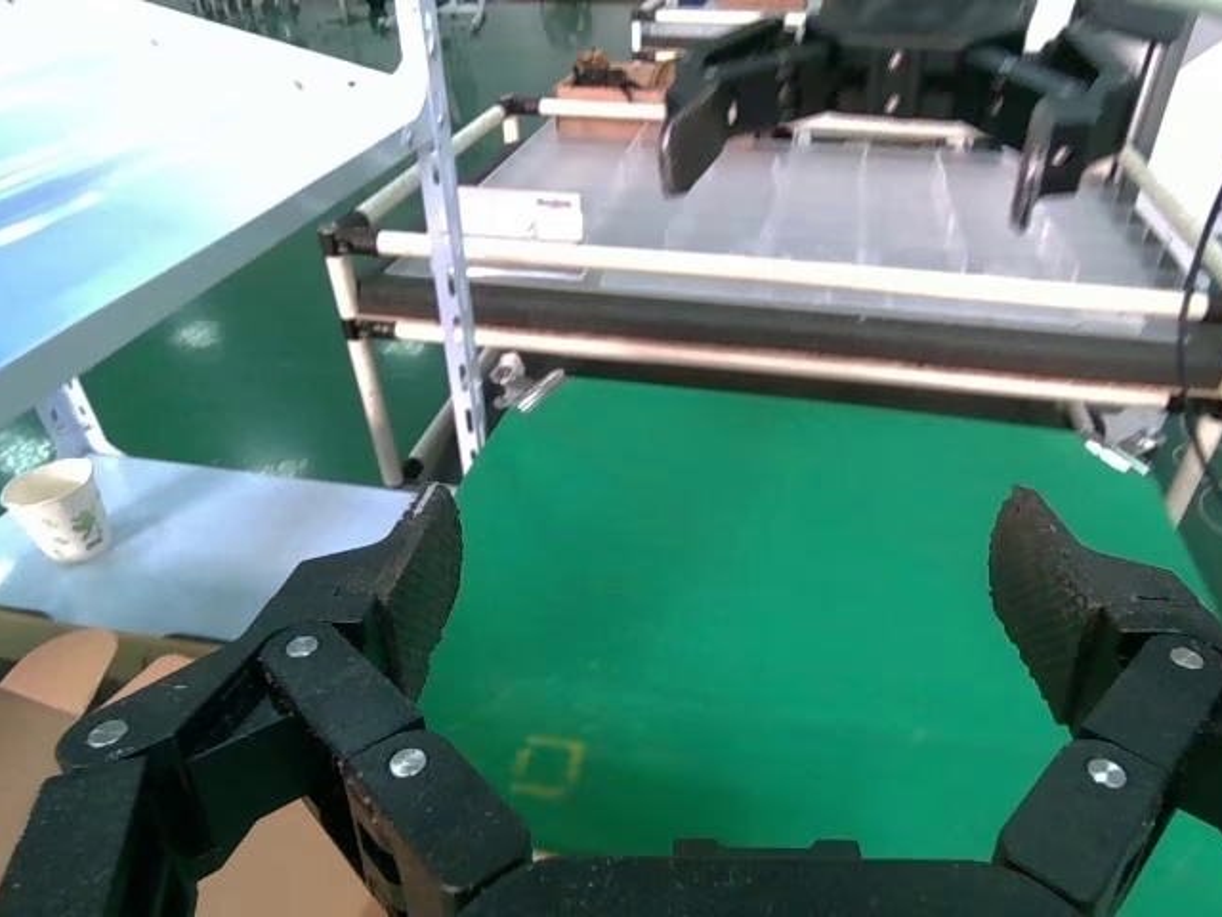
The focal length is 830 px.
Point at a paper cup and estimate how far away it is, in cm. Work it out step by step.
Position in the image: (50, 501)
Opposite edges: (42, 467), (68, 563)
Span in the image = sqrt((68 - 42)^2 + (563 - 467)^2) = 99 px
True span: about 9.5 cm
Depth = focal length * true span / span in the image = 830 * 9.5 / 99 = 79.6 cm
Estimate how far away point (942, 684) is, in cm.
55.5
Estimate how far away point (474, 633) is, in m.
0.583
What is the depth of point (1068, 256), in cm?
105.7
